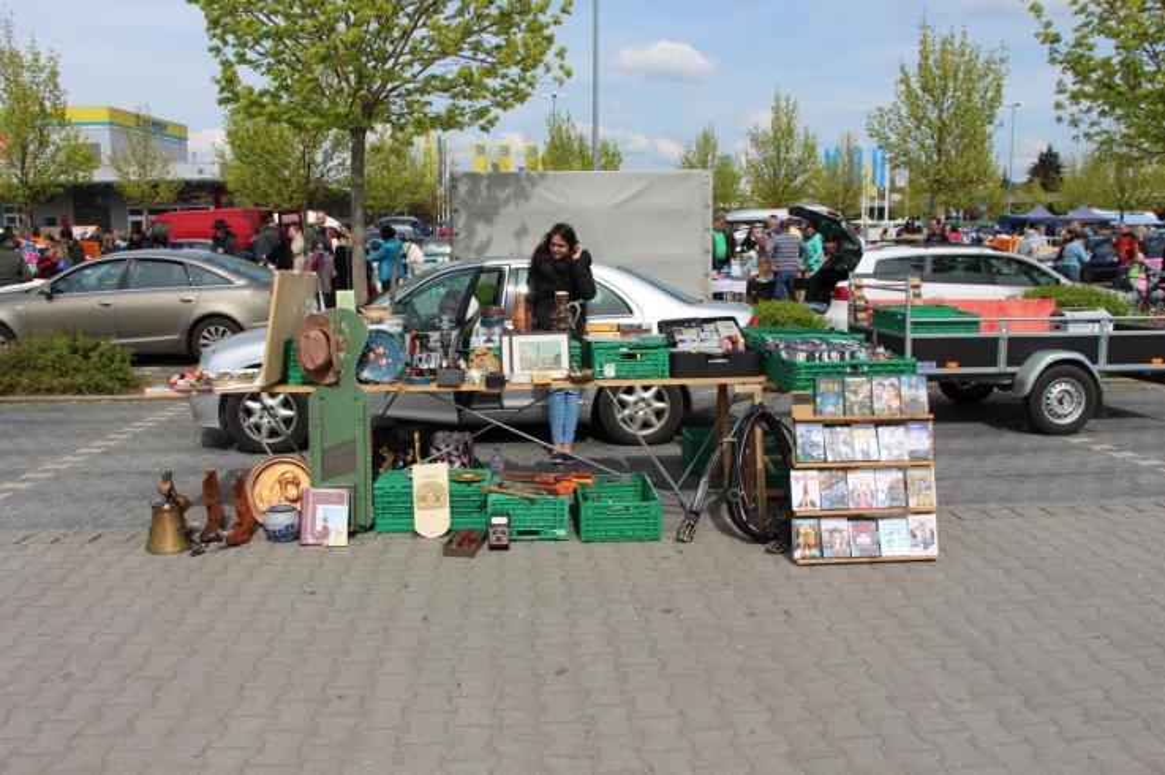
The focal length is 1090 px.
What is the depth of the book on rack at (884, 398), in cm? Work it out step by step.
Edge pixels: (886, 376), (886, 415)
True span ~ 22.3 cm
Apparent span = 415 - 376 = 39 px
Depth = focal length * true span / apparent span = 1090 * 22.3 / 39 = 623.3 cm
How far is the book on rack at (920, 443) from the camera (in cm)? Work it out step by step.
Edge pixels: (919, 421), (919, 460)
True span ~ 22.9 cm
Apparent span = 460 - 421 = 39 px
Depth = focal length * true span / apparent span = 1090 * 22.9 / 39 = 640.0 cm
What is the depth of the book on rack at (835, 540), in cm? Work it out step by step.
Edge pixels: (835, 517), (835, 558)
True span ~ 23.4 cm
Apparent span = 558 - 517 = 41 px
Depth = focal length * true span / apparent span = 1090 * 23.4 / 41 = 622.1 cm
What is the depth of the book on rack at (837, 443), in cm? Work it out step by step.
Edge pixels: (838, 425), (838, 461)
True span ~ 20.7 cm
Apparent span = 461 - 425 = 36 px
Depth = focal length * true span / apparent span = 1090 * 20.7 / 36 = 626.8 cm
